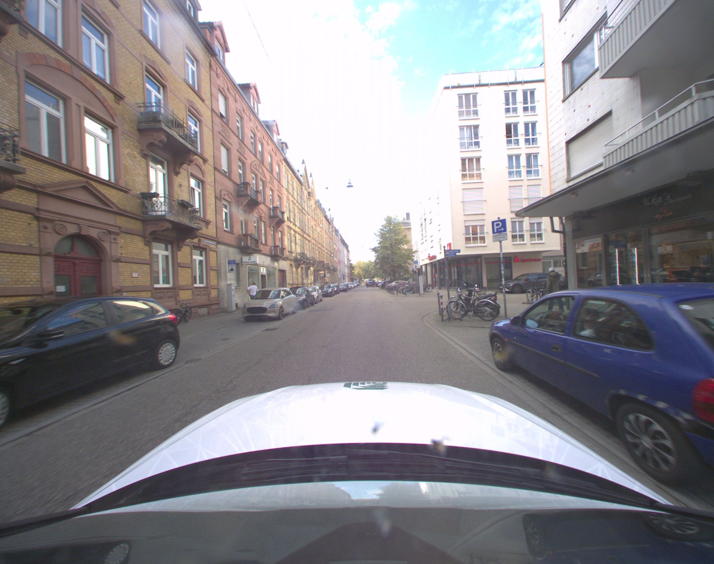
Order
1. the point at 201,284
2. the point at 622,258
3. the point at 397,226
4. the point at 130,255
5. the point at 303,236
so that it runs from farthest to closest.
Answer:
the point at 397,226 > the point at 303,236 > the point at 201,284 > the point at 130,255 > the point at 622,258

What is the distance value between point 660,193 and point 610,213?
57.2 inches

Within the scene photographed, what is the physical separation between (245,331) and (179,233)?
6535mm

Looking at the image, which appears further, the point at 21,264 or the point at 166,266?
the point at 166,266

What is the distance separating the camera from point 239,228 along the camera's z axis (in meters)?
18.7

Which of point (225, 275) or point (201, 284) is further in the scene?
point (225, 275)

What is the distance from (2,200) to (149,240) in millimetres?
4262

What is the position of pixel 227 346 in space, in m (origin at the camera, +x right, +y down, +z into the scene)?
(-3.72, 1.80, 7.37)

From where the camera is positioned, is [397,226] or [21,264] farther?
[397,226]

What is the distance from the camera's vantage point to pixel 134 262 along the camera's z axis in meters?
10.1

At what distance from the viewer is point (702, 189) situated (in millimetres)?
5912

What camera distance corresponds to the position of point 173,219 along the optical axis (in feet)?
35.9

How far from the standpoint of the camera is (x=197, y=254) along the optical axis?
1489 centimetres

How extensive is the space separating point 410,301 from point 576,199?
11334 millimetres

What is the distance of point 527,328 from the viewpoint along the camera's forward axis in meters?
3.62

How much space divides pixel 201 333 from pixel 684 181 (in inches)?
564

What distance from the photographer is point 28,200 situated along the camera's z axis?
23.3ft

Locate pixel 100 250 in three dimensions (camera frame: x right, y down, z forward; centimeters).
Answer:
(-890, -100, 910)

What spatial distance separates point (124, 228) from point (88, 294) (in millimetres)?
2533

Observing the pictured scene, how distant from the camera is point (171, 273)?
1230 centimetres

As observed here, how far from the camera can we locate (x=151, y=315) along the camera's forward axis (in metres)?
5.58

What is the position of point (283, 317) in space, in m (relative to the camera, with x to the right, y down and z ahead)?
(-3.76, 1.74, 12.82)

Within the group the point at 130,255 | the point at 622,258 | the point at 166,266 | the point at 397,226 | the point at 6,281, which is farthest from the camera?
the point at 397,226
